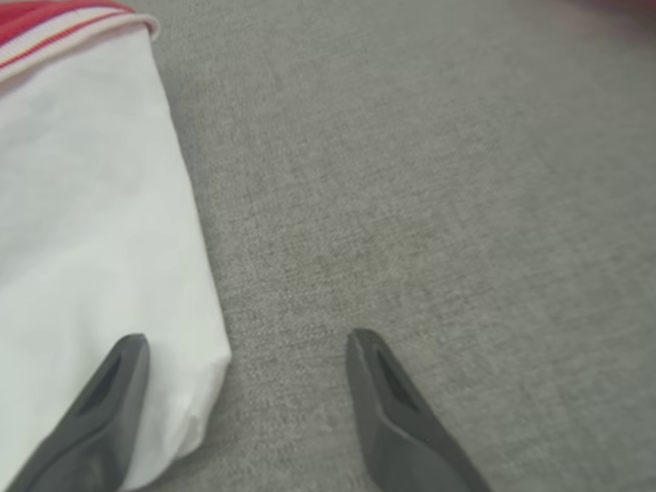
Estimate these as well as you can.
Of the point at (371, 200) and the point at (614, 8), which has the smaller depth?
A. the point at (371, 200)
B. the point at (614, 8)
A
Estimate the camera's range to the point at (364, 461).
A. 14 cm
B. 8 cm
B
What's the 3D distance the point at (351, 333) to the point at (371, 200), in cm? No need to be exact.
3 cm
